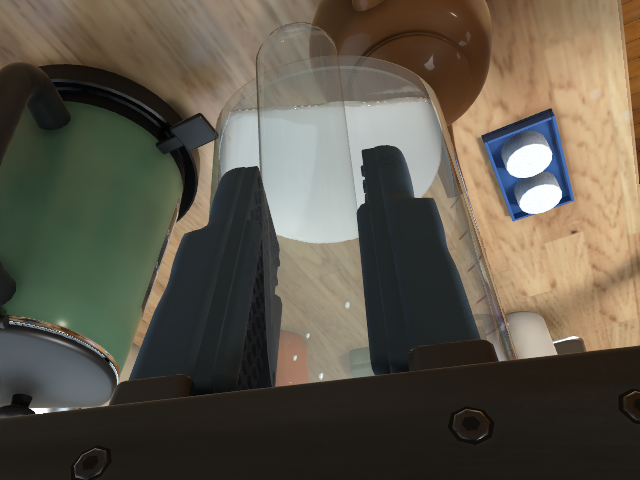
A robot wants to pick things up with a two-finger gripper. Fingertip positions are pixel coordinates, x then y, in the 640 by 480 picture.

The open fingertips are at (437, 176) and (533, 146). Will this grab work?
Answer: No

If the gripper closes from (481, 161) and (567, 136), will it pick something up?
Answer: Yes

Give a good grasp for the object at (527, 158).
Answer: [[486, 186], [576, 153]]

